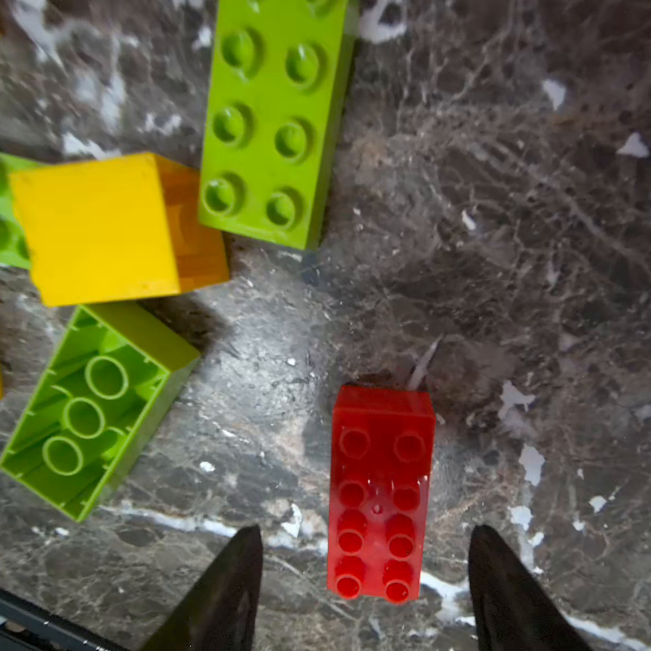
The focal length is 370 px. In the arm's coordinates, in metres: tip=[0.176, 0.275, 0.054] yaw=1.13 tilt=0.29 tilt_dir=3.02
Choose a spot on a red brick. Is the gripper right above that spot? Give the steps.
Red brick: pixel (378, 496)
Spot straight below the gripper: (364, 501)
Error right in the picture ≈ 0.004 m
Error up in the picture ≈ 0.001 m
Picture right, in the arm's axes = (cos(yaw), sin(yaw)) = (cos(1.13), sin(1.13)) = (0.427, 0.904)
Picture up, in the arm's axes = (-sin(yaw), cos(yaw)) = (-0.904, 0.427)
Move = error right · picture right + error up · picture up = 0.004 · (0.427, 0.904) + 0.001 · (-0.904, 0.427) = (0.001, 0.004) m
New position = tip + move = (0.176, 0.275) + (0.001, 0.004) = (0.177, 0.279) m
Distance to move = √(0.001² + 0.004²) = 0.004 m
Lined up (within 0.02 m)? 0.004 < 0.02, so yes
